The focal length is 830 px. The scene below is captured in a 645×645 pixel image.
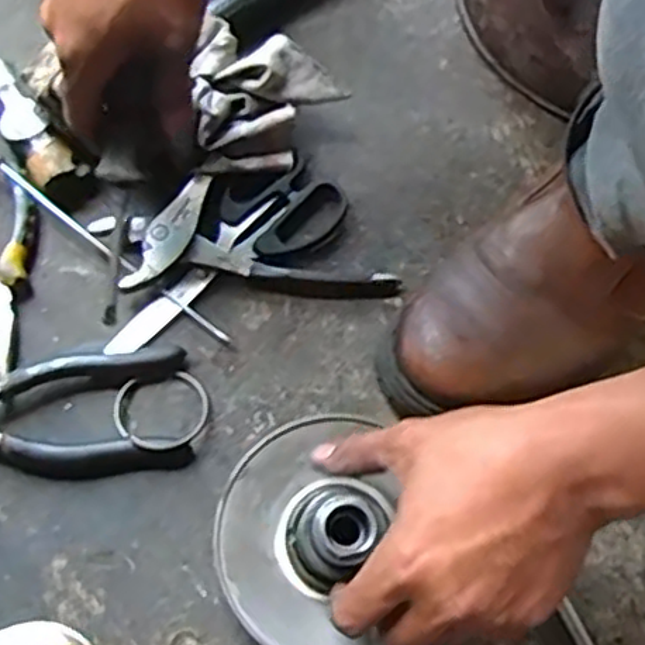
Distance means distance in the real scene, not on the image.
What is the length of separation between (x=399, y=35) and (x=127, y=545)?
0.401 meters

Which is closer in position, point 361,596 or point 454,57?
point 361,596

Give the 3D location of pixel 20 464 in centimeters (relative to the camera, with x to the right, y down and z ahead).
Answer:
(-17.8, 8.3, 48.2)

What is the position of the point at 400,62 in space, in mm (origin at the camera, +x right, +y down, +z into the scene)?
(56, -188, 602)

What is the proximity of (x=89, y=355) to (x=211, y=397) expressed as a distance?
0.078m

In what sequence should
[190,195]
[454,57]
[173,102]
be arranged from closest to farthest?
1. [173,102]
2. [190,195]
3. [454,57]

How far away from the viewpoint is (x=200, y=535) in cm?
48.2

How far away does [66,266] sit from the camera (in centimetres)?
53.5

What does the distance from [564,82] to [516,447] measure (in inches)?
12.31

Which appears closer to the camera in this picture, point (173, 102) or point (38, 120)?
point (173, 102)

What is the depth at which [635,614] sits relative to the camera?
0.480 m

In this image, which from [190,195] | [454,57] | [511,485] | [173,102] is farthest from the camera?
[454,57]

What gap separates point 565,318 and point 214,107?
9.92 inches

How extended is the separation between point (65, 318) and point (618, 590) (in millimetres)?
370

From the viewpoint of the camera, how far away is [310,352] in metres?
0.524

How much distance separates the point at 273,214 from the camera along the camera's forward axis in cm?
54.7

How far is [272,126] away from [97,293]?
0.158m

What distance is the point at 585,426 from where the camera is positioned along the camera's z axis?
1.128 ft

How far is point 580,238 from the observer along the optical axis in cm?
47.0

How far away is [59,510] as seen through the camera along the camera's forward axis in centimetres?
48.3

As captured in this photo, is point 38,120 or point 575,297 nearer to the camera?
point 575,297

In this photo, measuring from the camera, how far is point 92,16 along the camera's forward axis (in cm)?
38.5

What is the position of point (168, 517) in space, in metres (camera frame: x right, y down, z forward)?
(-0.090, 0.114, 0.483)
